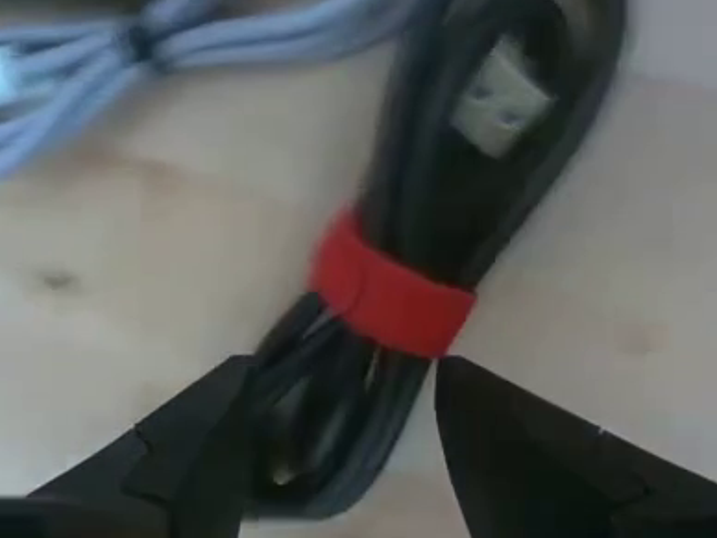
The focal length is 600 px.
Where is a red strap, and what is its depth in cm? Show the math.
Position in the image: (342, 280)
Opposite edges: (318, 245), (454, 342)
Span in the image = sqrt((454 - 318)**2 + (342 - 245)**2) = 167 px
Actual span ~ 3.1 cm
Distance from the camera = focal length * actual span / span in the image = 600 * 3.1 / 167 = 11.1 cm
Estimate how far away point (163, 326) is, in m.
0.144
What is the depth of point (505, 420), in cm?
7.9
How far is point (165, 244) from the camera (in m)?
0.139
